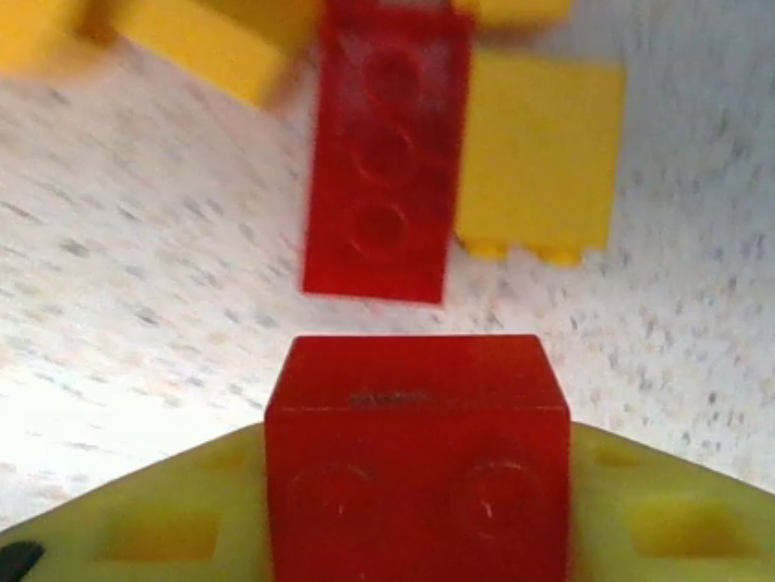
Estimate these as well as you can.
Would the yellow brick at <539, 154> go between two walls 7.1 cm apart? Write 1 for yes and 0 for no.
1
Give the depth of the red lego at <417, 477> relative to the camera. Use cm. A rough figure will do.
7 cm
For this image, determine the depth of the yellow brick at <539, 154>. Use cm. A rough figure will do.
15 cm
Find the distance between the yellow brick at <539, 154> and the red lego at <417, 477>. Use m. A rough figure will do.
0.09 m
